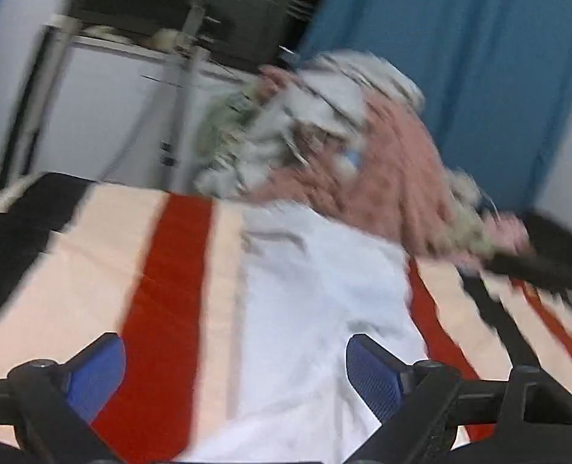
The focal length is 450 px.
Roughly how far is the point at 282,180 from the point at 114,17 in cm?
106.6

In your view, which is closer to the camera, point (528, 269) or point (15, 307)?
point (15, 307)

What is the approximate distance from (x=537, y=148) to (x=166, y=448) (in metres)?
2.300

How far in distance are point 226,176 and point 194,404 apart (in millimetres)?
1128

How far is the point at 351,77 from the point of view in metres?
1.493

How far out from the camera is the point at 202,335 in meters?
0.479

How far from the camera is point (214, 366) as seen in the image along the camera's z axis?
436 mm

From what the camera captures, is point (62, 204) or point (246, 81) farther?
point (246, 81)

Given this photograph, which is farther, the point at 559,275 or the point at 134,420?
the point at 559,275

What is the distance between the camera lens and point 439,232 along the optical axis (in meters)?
1.452

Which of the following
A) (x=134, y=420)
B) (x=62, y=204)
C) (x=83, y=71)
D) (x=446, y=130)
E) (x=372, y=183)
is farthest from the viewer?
(x=446, y=130)

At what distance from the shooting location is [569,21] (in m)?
1.773

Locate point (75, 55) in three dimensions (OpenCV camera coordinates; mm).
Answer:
(-839, -727, 1577)

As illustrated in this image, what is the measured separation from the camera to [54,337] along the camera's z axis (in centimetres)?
38.2

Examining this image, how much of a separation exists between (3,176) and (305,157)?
906mm

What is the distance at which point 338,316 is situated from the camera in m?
0.571

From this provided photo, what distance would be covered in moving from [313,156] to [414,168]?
1.092 feet

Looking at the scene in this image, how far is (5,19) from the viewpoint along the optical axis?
1465 mm

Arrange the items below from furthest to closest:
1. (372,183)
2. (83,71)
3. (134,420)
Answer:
(83,71) > (372,183) > (134,420)

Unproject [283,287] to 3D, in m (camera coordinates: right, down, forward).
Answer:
(-0.003, 0.074, 0.598)

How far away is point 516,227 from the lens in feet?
5.762

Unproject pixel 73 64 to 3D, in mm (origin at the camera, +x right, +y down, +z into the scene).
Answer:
(-849, -691, 1588)

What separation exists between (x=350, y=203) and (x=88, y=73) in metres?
1.164
